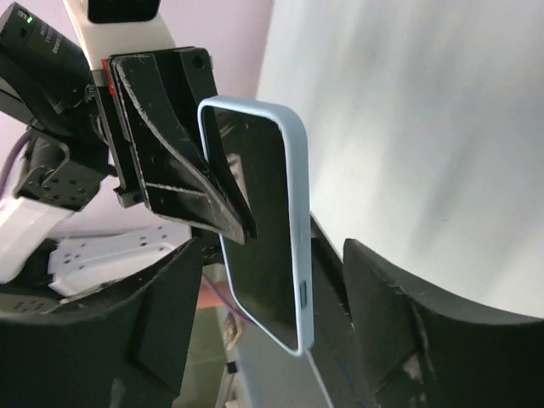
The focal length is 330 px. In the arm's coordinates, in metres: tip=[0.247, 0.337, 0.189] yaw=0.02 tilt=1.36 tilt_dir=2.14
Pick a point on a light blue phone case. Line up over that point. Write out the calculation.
Light blue phone case: at (287, 121)
Spot straight below the gripper: (517, 240)
Offset right in the image ≈ 0.017 m (as if seen from straight overhead; perspective puts the point's pixel left of the landing spot)
Offset up in the image ≈ 0.051 m
Image right, in the arm's axes = (cos(yaw), sin(yaw)) = (cos(0.02), sin(0.02)) = (1.000, 0.020)
Image up, in the arm's axes = (-sin(yaw), cos(yaw)) = (-0.020, 1.000)
Move = offset right * image right + offset up * image up = 0.017 * (1.000, 0.020) + 0.051 * (-0.020, 1.000) = (0.016, 0.051) m
Target = tip + move = (0.247, 0.337) + (0.016, 0.051) = (0.263, 0.388) m
Length of the move = sqrt(0.016^2 + 0.051^2) = 0.053 m
Lined up already (within 0.02 m)? 0.053 >= 0.02, so no
